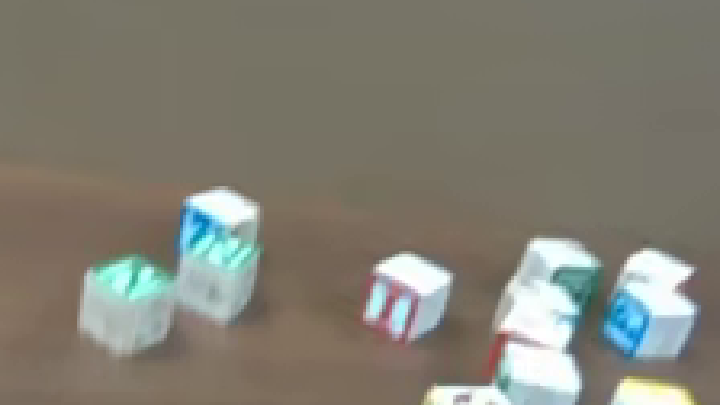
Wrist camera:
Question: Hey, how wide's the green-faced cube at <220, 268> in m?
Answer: Around 0.036 m, I'd say.

